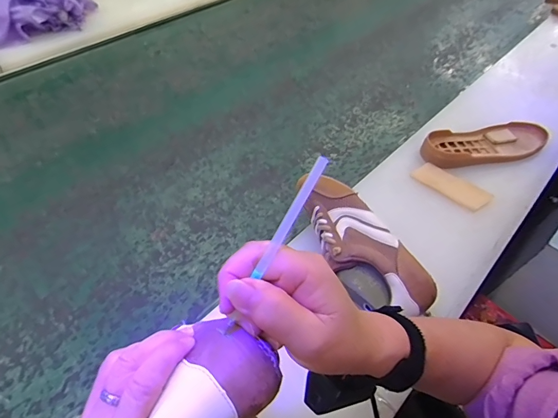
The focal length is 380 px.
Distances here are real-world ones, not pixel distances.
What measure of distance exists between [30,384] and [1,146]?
51.6cm

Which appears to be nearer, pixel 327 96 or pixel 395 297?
pixel 395 297

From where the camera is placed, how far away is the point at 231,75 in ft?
3.25

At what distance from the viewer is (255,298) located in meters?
0.22

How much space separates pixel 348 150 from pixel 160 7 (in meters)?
0.89

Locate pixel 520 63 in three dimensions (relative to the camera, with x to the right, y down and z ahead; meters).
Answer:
(0.646, -0.389, 1.025)

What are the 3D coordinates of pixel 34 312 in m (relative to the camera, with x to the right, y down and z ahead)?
(-0.349, 0.148, 0.548)

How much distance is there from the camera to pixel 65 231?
25.02 inches

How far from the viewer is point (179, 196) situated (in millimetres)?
712

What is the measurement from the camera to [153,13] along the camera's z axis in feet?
4.09

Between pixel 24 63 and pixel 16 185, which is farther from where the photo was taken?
pixel 24 63

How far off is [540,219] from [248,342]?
107.5 centimetres

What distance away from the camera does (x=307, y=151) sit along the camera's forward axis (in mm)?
814

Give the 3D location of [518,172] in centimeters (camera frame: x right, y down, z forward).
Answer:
(43.5, -6.7, 69.4)

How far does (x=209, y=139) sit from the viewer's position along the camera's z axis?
81.7 cm

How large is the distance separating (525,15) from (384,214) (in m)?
1.15

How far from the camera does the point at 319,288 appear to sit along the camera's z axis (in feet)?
0.75

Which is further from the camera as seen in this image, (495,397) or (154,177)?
(154,177)

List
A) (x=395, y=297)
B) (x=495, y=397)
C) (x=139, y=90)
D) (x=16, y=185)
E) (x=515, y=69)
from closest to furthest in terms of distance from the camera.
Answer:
1. (x=495, y=397)
2. (x=395, y=297)
3. (x=16, y=185)
4. (x=139, y=90)
5. (x=515, y=69)

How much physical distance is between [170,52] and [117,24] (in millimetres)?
214

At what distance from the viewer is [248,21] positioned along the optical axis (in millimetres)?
1237

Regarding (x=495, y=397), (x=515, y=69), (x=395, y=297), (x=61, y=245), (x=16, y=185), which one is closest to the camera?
(x=495, y=397)

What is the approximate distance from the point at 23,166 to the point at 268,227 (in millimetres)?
493
